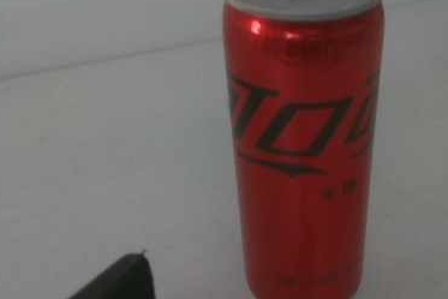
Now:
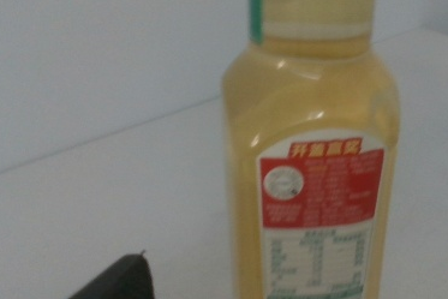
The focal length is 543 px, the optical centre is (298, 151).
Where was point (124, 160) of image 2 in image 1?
hidden
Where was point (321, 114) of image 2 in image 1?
out of view
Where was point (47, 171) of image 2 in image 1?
hidden
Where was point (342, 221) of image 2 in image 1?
out of view
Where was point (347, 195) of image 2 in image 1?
out of view
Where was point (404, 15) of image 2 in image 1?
out of view
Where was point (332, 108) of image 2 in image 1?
out of view
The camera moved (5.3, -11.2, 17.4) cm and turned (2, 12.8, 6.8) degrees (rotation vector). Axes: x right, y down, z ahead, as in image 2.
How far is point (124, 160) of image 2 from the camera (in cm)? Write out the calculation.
Match in image 1: hidden, so can't triangulate
Depth ~ 40.1 cm
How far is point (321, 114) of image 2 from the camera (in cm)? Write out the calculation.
Match in image 1: out of view, so can't triangulate
Depth ~ 16.8 cm
